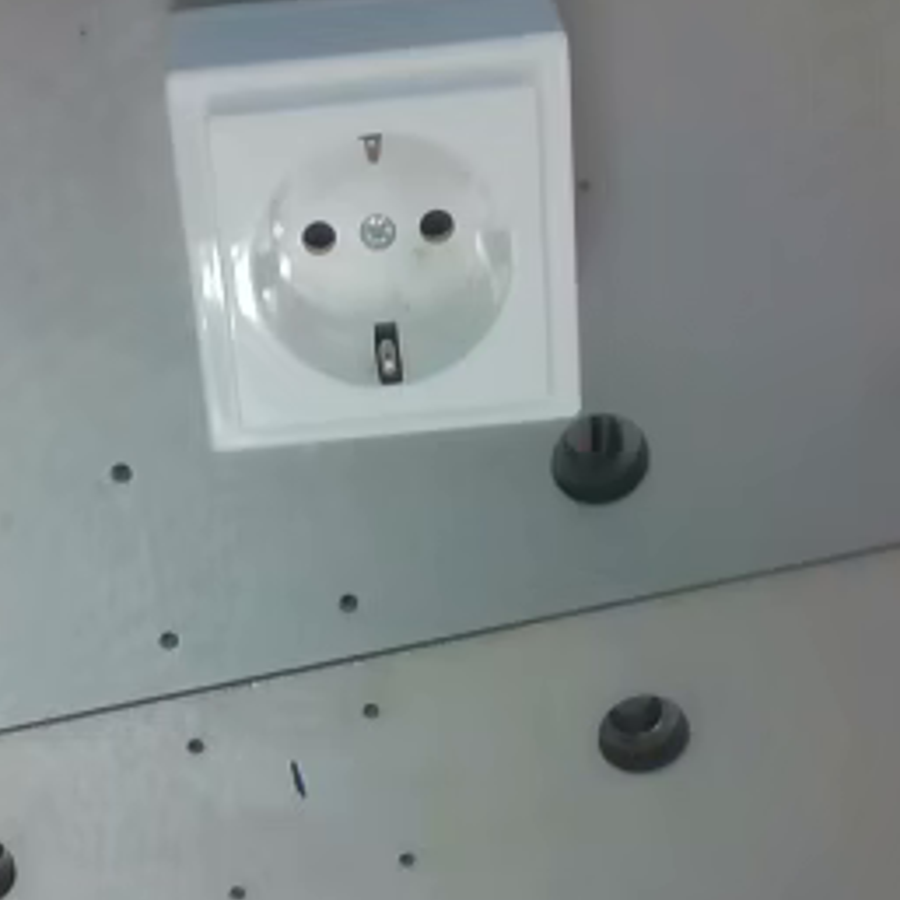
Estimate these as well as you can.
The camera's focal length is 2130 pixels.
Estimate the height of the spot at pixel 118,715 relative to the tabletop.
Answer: approximately 0.0 cm
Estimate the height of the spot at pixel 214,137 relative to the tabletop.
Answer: approximately 5.1 cm
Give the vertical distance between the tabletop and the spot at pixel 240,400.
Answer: approximately 5.0 cm
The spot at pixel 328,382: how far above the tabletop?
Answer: approximately 5.1 cm
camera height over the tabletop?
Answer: approximately 37.3 cm
